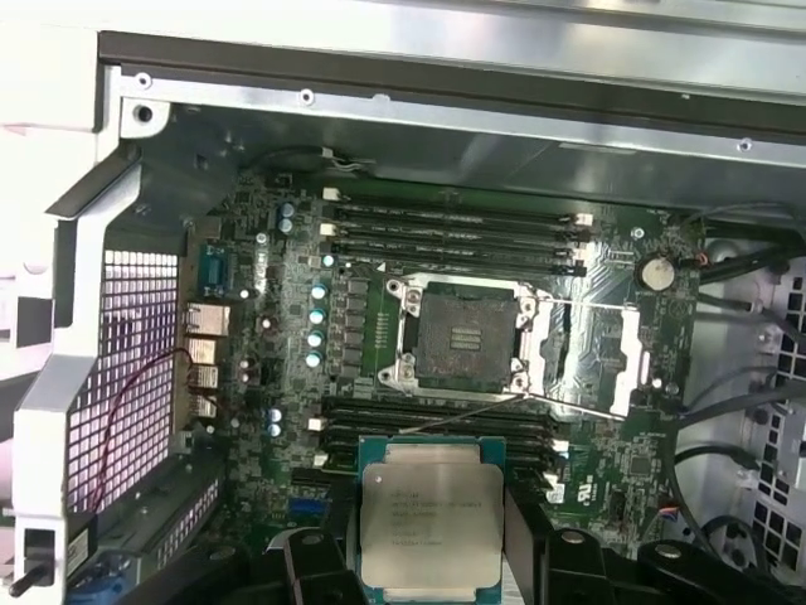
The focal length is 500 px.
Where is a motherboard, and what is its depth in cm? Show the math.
Location: (368, 308)
Edge pixels: (194, 358), (684, 381)
Span in the image = √((684 − 194)² + (381 − 358)²) = 491 px
Actual span ≈ 30.1 cm
Depth = focal length × actual span ÷ span in the image = 500 × 30.1 ÷ 491 = 30.7 cm
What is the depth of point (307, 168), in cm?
29.3
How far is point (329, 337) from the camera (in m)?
0.310
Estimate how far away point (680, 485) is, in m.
0.336
